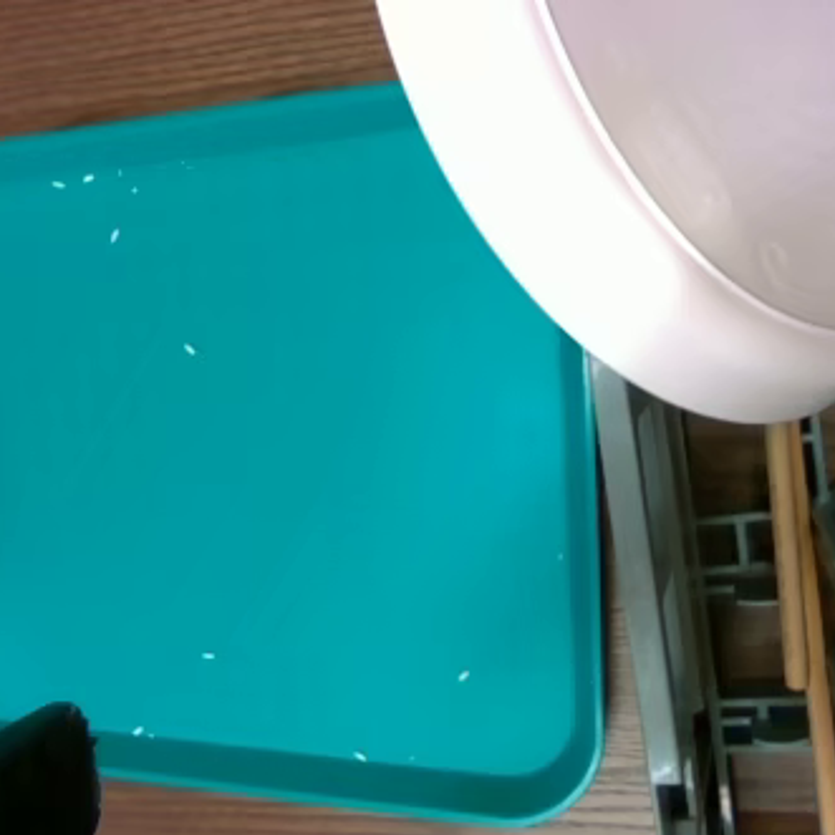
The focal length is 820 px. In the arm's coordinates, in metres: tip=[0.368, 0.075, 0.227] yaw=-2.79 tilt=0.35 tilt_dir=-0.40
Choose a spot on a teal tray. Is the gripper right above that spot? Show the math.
Teal tray: pixel (195, 392)
Where the gripper would land: (611, 492)
Offset right in the picture ≈ -0.198 m
Offset up in the picture ≈ 0.007 m
Picture right, in the arm's axes = (cos(yaw), sin(yaw)) = (cos(-2.79), sin(-2.79)) = (-0.939, -0.344)
Picture up, in the arm's axes = (-sin(yaw), cos(yaw)) = (0.344, -0.939)
Move = offset right × picture right + offset up × picture up = -0.198 × (-0.939, -0.344) + 0.007 × (0.344, -0.939) = (0.188, 0.062) m
Goal = tip + move = (0.368, 0.075) + (0.188, 0.062) = (0.556, 0.137) m
Length of the move = √(0.188² + 0.062²) = 0.198 m
Lined up (within 0.02 m)? 0.198 ≥ 0.02, so no
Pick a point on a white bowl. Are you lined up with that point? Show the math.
White bowl: pixel (705, 152)
Where the gripper would land: (611, 492)
Offset right in the picture ≈ 0.020 m
Offset up in the picture ≈ 0.078 m
Picture right, in the arm's axes = (cos(yaw), sin(yaw)) = (cos(-2.79), sin(-2.79)) = (-0.939, -0.344)
Picture up, in the arm's axes = (-sin(yaw), cos(yaw)) = (0.344, -0.939)
Move = offset right × picture right + offset up × picture up = 0.020 × (-0.939, -0.344) + 0.078 × (0.344, -0.939) = (0.008, -0.080) m
Goal = tip + move = (0.368, 0.075) + (0.008, -0.080) = (0.376, -0.005) m
Length of the move = √(0.008² + (-0.080)²) = 0.080 m
Lined up (within 0.02 m)? 0.080 ≥ 0.02, so no
